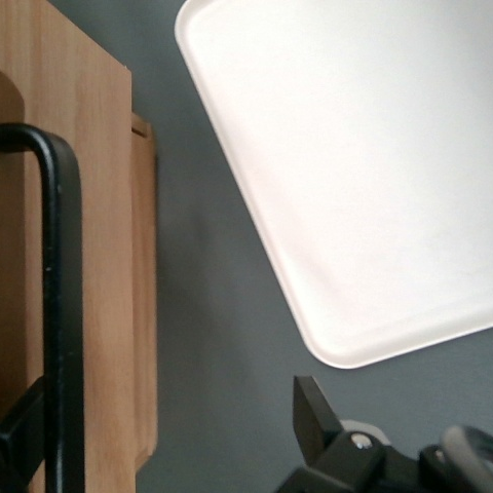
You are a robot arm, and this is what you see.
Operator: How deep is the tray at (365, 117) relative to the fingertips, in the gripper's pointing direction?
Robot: Approximately 8.3 in
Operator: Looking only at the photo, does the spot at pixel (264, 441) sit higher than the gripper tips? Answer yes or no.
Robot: No
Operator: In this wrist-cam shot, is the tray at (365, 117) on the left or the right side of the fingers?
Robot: Right
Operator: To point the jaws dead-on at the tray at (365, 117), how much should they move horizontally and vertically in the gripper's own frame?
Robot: 6.1 in to the right; 5.6 in up
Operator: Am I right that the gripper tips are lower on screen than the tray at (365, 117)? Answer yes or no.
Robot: Yes
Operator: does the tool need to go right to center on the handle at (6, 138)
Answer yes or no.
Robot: No
